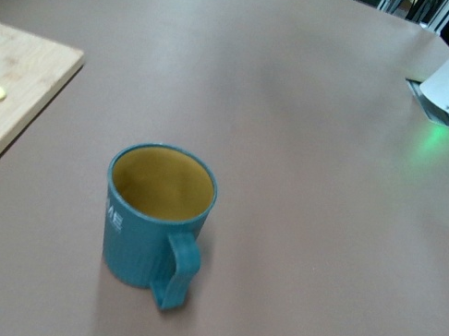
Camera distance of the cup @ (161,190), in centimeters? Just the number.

31.4

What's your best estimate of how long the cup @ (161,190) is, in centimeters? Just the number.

12.1

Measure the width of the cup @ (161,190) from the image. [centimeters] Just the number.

6.9

